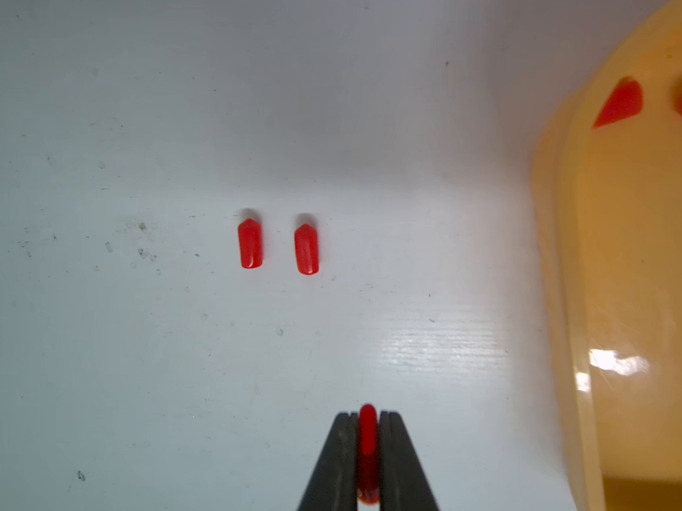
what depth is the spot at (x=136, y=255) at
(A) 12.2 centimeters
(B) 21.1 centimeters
(B)

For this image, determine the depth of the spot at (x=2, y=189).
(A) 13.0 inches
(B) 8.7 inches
(B)

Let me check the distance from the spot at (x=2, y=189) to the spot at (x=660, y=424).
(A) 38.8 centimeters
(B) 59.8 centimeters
(A)

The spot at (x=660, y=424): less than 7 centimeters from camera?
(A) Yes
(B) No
(B)

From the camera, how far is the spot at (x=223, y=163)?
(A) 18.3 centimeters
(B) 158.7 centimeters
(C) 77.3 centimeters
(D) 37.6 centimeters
(A)

